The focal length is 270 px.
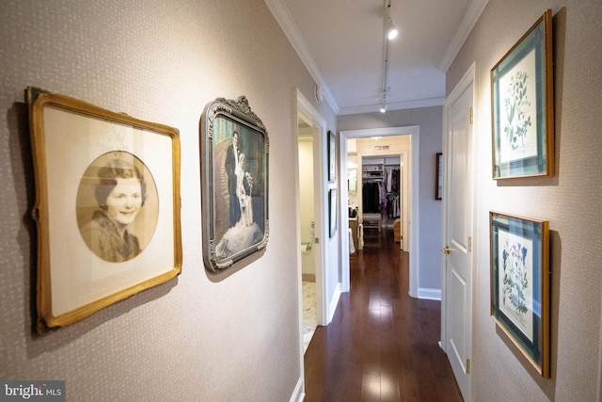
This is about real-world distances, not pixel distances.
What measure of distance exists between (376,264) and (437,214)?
1918 millimetres

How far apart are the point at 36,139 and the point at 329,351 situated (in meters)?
2.57

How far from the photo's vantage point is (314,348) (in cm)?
247

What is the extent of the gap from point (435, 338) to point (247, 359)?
217cm

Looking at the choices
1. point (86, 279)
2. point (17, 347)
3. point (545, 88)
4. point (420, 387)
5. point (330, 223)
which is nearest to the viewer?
point (17, 347)

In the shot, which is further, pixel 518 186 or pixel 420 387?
pixel 420 387

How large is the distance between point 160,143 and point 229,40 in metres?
0.62

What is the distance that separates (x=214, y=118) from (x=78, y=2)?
442 mm

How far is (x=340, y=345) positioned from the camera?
2500mm

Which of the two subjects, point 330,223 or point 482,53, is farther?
point 330,223

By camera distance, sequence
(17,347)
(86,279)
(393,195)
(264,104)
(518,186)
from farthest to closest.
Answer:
(393,195) > (264,104) > (518,186) > (86,279) > (17,347)

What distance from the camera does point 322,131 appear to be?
2.74 m

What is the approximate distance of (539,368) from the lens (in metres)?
0.95

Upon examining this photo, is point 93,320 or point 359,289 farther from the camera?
point 359,289

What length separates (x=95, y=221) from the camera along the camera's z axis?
1.80 feet

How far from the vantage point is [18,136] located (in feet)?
1.43

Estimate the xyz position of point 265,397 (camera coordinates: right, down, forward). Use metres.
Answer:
(-0.18, 1.01, 1.37)

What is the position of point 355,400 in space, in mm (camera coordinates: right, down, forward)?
(381, 1404, 1873)

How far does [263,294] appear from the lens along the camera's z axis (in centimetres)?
137

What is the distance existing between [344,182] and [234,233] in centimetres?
285

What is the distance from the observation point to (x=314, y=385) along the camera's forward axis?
2031 millimetres

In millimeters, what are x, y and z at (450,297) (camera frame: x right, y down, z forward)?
(1240, 798, 2213)

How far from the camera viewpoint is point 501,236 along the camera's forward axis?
1.25m
